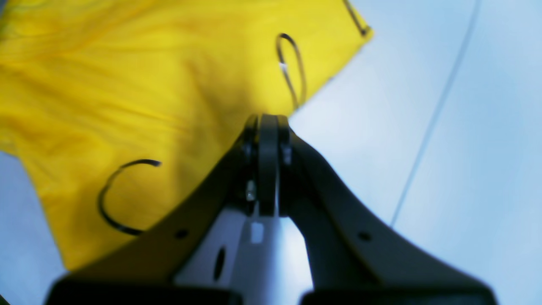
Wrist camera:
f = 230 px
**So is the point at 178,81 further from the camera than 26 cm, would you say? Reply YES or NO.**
NO

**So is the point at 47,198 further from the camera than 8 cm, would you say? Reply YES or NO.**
YES

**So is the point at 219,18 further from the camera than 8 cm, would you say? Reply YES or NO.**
YES

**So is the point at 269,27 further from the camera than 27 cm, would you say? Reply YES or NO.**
NO

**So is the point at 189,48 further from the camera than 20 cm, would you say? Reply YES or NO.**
NO

